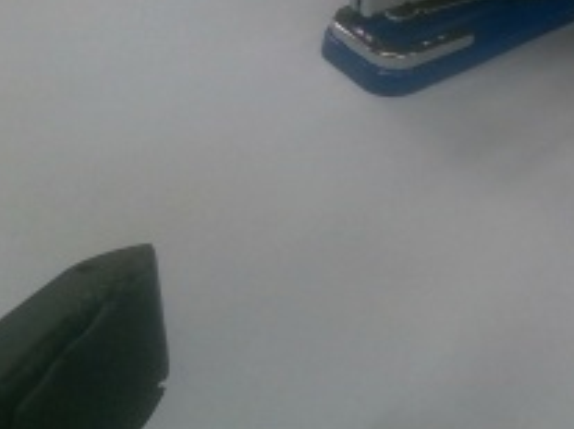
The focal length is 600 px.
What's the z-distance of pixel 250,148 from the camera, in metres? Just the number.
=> 0.234
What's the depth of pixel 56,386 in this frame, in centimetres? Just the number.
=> 6.9
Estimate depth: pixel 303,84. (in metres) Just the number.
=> 0.262
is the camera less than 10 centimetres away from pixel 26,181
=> no
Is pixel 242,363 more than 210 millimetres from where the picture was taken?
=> no
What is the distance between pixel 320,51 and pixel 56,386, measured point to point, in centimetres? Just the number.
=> 23.6
